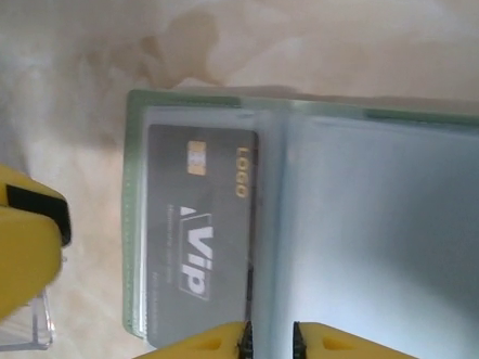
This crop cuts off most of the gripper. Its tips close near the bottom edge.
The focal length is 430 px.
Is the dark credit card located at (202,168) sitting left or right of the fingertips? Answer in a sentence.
For alignment with the dark credit card located at (202,168), the direction of travel is left.

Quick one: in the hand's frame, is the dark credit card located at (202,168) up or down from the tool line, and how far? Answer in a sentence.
The up/down move of the end effector in its own frame that lines it up with the dark credit card located at (202,168) is 0.014 meters up.

